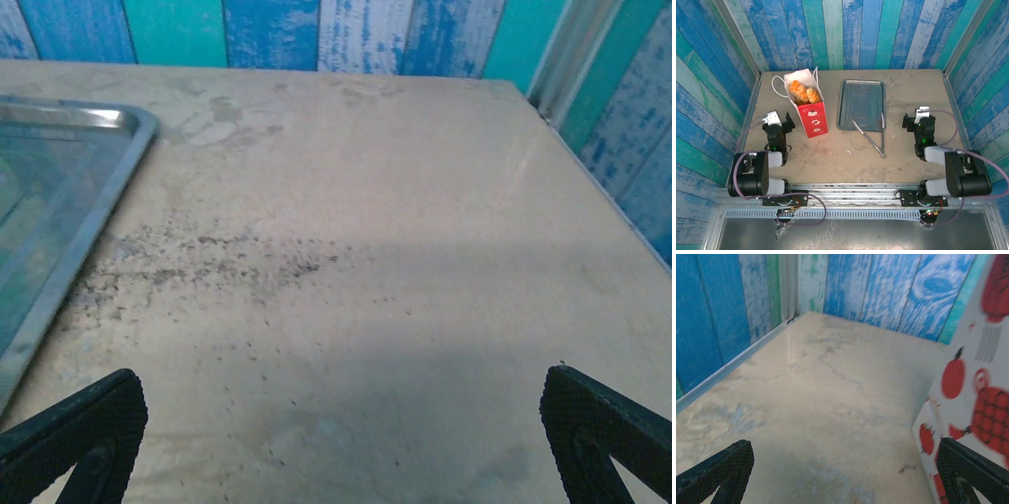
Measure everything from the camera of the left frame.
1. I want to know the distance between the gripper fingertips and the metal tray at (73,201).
25.8 cm.
